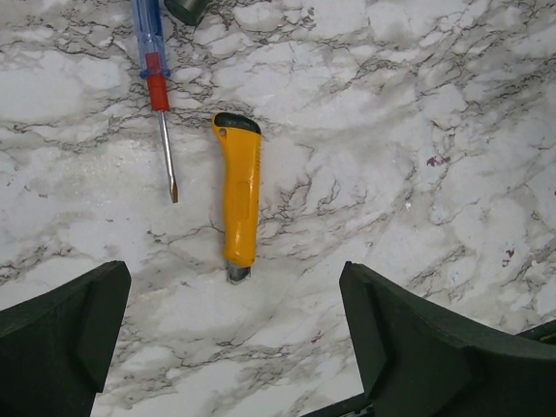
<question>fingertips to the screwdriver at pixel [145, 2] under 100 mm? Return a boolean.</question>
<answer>false</answer>
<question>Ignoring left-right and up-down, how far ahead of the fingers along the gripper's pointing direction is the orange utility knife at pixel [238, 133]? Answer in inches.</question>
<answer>6.5 in</answer>
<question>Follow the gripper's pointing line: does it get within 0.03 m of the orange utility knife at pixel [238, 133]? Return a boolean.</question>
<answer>false</answer>
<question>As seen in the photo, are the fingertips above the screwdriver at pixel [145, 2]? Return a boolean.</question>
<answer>false</answer>
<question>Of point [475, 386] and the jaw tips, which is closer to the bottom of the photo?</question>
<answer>point [475, 386]</answer>
